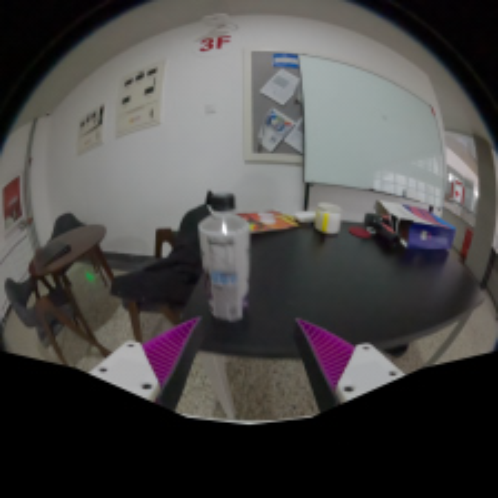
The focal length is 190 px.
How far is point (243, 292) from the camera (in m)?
0.279
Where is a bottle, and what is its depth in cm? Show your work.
Pixel: (223, 236)
Edge pixels: (203, 256), (247, 256)
Size in pixels = 247 - 203 = 44 px
Real size ~ 5.8 cm
Distance = focal length * real size / size in pixels = 190 * 5.8 / 44 = 25.0 cm
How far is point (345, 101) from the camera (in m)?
0.755
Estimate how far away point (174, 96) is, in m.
1.128
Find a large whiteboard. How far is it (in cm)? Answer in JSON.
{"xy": [361, 130], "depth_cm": 80.8}
